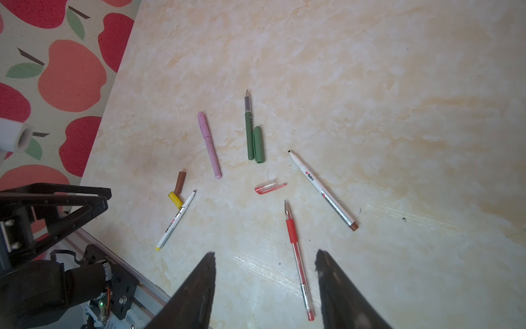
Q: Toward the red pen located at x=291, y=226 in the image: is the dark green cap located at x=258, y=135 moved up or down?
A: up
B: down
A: B: down
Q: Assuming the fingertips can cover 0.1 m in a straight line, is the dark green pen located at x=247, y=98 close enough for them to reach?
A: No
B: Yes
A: A: No
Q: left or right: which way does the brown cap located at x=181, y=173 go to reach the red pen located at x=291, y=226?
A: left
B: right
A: B: right
